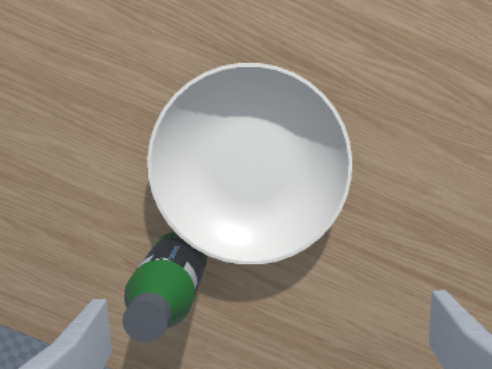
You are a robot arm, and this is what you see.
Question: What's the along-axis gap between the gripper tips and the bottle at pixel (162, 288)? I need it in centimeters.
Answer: around 15.5 centimeters

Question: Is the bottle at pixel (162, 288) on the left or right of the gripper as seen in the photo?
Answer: left

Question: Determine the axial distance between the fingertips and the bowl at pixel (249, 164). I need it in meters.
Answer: around 0.249 meters

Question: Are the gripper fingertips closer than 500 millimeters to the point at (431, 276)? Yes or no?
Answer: yes

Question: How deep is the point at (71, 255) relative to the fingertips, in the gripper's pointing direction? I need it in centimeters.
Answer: around 25.3 centimeters

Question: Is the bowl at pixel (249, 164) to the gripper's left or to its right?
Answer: left

